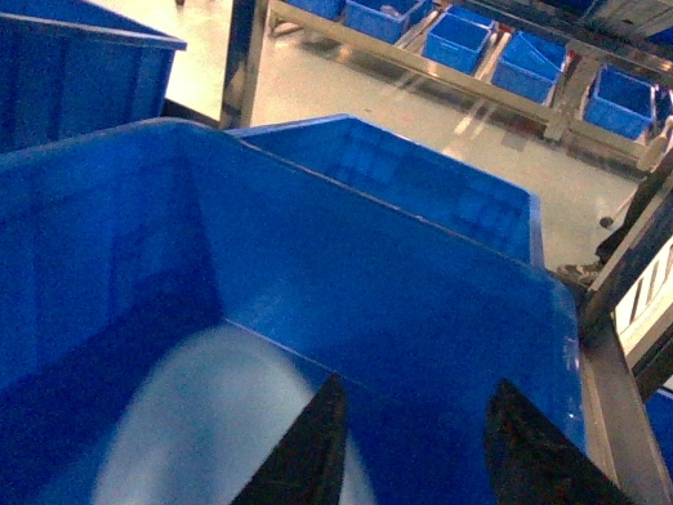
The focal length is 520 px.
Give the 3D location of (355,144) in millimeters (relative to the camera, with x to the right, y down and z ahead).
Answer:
(30, -172, 835)

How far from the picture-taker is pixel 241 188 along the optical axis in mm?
408

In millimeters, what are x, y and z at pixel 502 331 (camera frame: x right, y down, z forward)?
(122, 59, 373)

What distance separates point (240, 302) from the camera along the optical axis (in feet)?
1.49

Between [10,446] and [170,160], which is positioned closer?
[10,446]

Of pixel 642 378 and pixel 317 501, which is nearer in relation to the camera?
pixel 317 501

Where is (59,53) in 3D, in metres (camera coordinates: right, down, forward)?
(-0.354, -0.256, 0.696)

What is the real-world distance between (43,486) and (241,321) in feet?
0.64

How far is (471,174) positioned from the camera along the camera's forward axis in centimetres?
80.5

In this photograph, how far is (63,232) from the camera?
0.33m

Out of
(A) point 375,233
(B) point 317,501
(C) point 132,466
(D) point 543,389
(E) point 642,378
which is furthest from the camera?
(E) point 642,378

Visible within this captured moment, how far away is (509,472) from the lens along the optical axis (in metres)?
0.08

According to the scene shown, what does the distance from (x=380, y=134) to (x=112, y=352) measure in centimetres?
56.2

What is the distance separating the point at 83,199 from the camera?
0.33 meters

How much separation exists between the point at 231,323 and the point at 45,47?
0.47 meters

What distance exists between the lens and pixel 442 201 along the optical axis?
2.706ft

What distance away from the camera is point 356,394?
1.412 ft

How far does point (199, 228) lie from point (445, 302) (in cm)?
21.0

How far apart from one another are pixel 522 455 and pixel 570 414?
18.6 cm

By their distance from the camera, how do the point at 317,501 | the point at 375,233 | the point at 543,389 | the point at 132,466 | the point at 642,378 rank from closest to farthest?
1. the point at 317,501
2. the point at 543,389
3. the point at 132,466
4. the point at 375,233
5. the point at 642,378

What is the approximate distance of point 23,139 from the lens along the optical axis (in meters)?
0.70

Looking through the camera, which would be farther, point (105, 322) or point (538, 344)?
point (105, 322)

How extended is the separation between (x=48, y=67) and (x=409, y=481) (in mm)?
665
